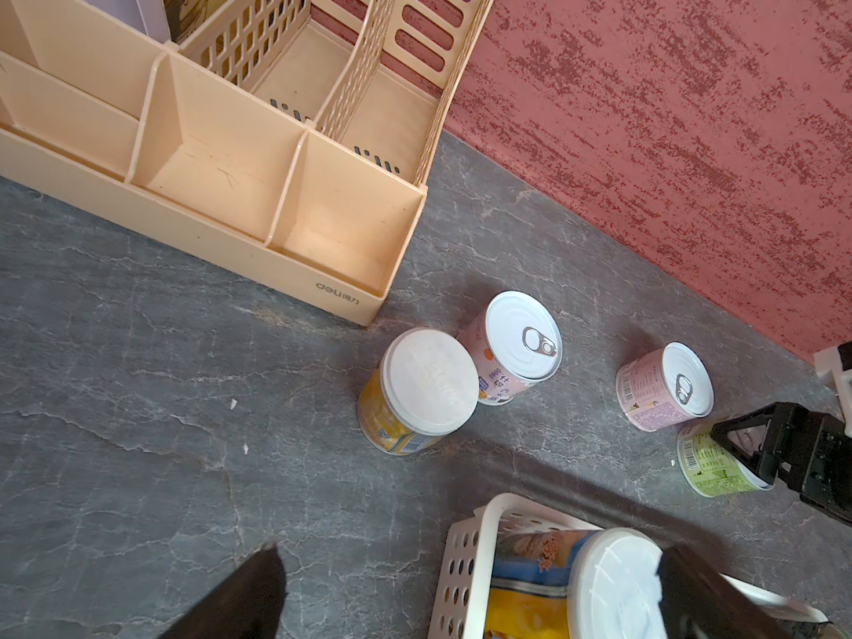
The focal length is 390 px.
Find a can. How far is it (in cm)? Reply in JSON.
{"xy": [512, 339], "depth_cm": 31.2}
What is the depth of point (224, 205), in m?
0.270
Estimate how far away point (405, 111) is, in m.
0.445
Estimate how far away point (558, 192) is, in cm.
55.4
